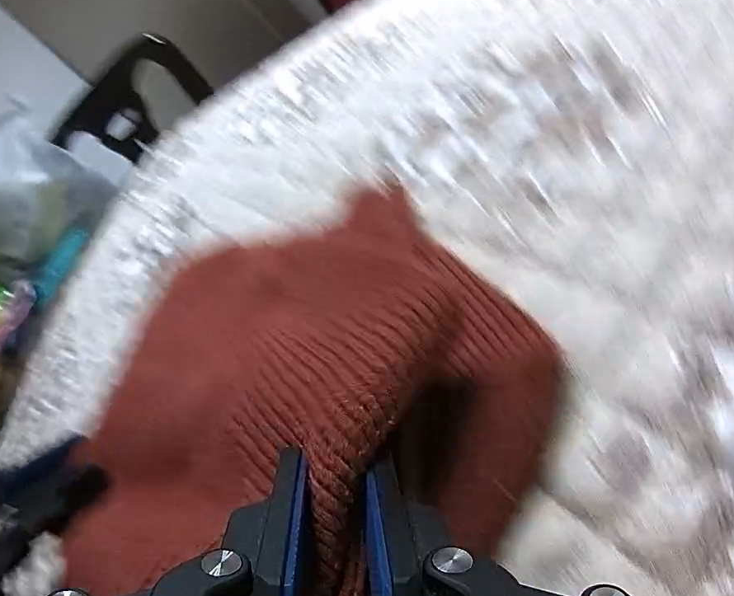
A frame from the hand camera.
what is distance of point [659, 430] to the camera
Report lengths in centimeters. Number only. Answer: 12.1
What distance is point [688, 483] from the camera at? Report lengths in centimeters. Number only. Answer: 10.7
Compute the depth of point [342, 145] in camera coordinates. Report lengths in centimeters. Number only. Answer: 33.9
